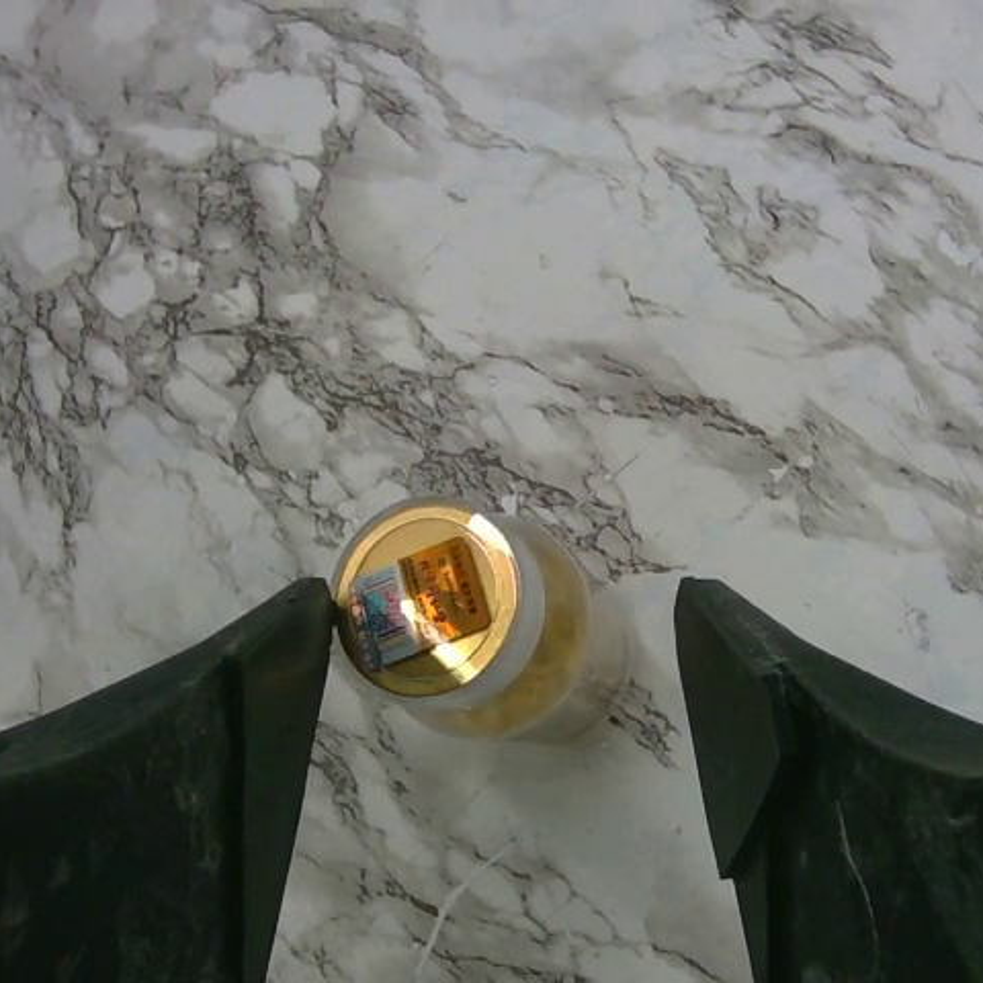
Along the gripper's forward direction, how far do the fingertips have left to the gold lid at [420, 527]? Answer in centimetres. Answer in JSON.
=> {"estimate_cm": 1}
Compute the distance between the fingertips and the pill jar. Answer in centimetres. Answer in JSON.
=> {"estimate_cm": 1}
In order to align with the gold lid, should the arm translate left or right? Answer in JSON.
=> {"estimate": "left"}
